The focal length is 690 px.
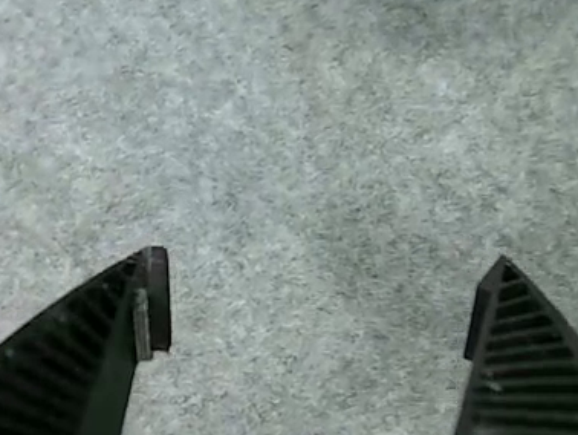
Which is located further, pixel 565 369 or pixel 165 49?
pixel 165 49

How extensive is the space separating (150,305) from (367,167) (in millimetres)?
102

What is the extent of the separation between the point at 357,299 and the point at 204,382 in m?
0.055

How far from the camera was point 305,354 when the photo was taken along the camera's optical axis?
222mm

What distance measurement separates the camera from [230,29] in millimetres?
197

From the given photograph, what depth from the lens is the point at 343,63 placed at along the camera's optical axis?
0.199m

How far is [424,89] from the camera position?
0.659ft

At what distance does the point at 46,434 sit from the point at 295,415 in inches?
5.82

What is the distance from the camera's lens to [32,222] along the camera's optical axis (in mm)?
212

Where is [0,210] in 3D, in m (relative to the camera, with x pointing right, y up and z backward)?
(-0.091, 0.002, -0.211)

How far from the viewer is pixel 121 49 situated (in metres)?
0.198

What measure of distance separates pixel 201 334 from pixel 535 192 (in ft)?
0.350

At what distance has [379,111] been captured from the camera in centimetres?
20.2

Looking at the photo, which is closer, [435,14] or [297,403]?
[435,14]

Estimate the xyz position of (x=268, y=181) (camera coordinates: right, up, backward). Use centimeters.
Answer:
(-0.6, 1.1, -20.8)

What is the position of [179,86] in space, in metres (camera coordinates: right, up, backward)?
(-0.032, 0.038, -0.201)

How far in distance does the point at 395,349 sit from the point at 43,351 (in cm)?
14.1

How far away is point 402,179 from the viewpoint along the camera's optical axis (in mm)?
208

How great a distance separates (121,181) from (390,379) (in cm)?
10.1

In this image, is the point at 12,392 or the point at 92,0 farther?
the point at 92,0

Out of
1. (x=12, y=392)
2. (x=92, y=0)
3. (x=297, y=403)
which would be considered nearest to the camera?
(x=12, y=392)

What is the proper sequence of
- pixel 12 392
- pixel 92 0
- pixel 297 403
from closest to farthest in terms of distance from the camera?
pixel 12 392, pixel 92 0, pixel 297 403

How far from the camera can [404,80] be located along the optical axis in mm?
200
